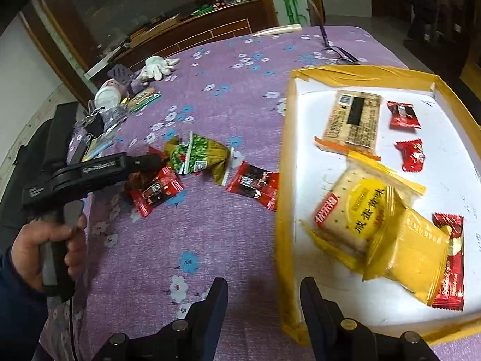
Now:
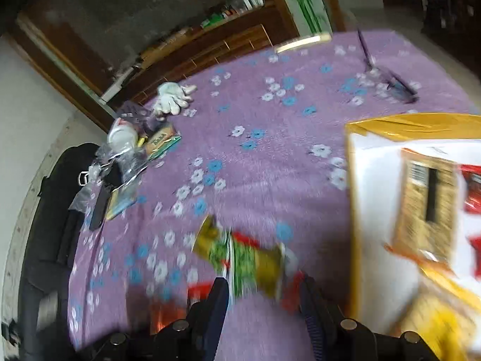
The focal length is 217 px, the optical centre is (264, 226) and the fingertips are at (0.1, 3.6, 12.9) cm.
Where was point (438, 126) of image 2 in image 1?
[369, 76]
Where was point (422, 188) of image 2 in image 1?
[347, 106]
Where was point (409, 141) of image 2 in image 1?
[344, 87]
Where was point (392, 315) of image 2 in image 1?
[322, 187]
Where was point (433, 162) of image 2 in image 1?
[360, 94]
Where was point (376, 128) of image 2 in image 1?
[316, 75]
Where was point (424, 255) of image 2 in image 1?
[346, 142]
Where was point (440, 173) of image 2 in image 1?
[366, 100]
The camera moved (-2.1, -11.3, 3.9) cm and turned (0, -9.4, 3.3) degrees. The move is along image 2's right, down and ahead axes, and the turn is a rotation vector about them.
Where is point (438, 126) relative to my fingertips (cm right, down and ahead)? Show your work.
In image 1: (369, 76)
Lens distortion: too large to triangulate
Estimated depth ≈ 16.4 cm
Right of the camera ≈ 19.3 cm
Down from the camera ≈ -11.1 cm
Offset = (right, down, depth) - fingertips = (19.3, -11.1, 16.4) - (0.1, 3.6, 12.9) = (19.2, -14.7, 3.5) cm
Would closing now pinch that exact spot? no
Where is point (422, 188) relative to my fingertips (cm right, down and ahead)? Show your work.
In image 1: (347, 106)
Lens distortion: too large to triangulate
Estimated depth ≈ 15.9 cm
Right of the camera ≈ 14.6 cm
Down from the camera ≈ -3.5 cm
Offset = (right, down, depth) - fingertips = (14.6, -3.5, 15.9) - (0.1, 3.6, 12.9) = (14.5, -7.1, 3.0) cm
Would closing now pinch that exact spot? no
